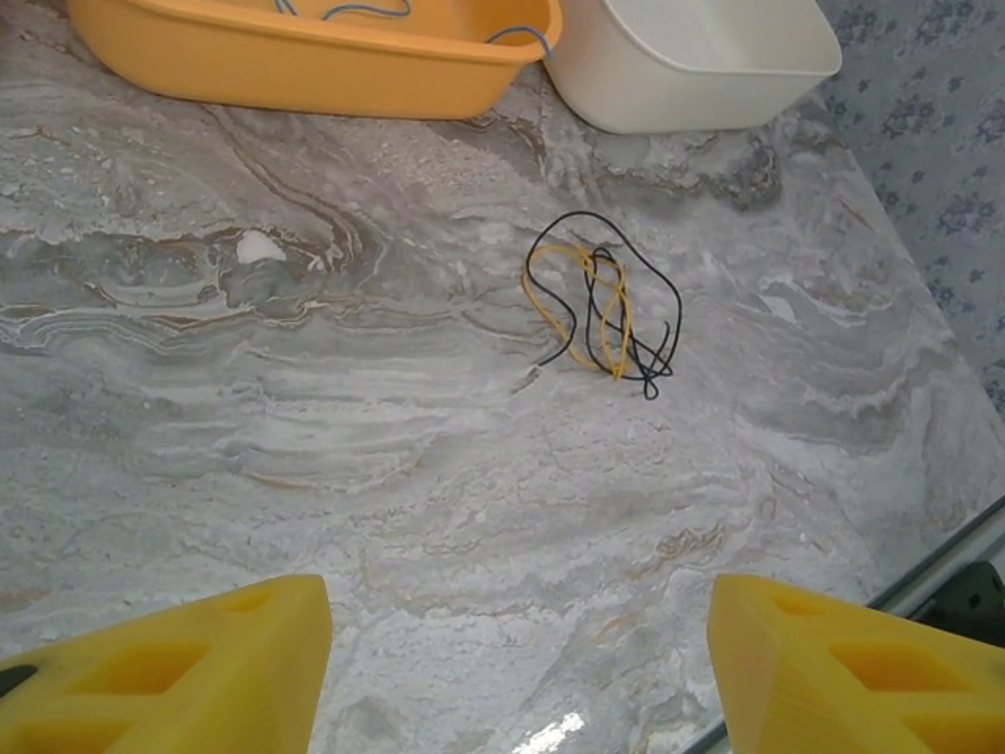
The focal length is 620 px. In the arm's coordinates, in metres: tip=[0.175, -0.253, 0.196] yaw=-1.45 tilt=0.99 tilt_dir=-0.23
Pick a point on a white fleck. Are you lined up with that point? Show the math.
White fleck: pixel (259, 245)
Where the gripper would land, going straight down: (303, 649)
Offset right in the image ≈ -0.046 m
Offset up in the image ≈ 0.174 m
Image right, in the arm's axes = (cos(yaw), sin(yaw)) = (cos(-1.45), sin(-1.45)) = (0.121, -0.993)
Image up, in the arm's axes = (-sin(yaw), cos(yaw)) = (0.993, 0.121)
Move = offset right * image right + offset up * image up = -0.046 * (0.121, -0.993) + 0.174 * (0.993, 0.121) = (0.167, 0.067) m
Goal = tip + move = (0.175, -0.253) + (0.167, 0.067) = (0.342, -0.186) m
Length of the move = sqrt(0.167^2 + 0.067^2) = 0.180 m
Lined up (within 0.02 m)? 0.180 >= 0.02, so no
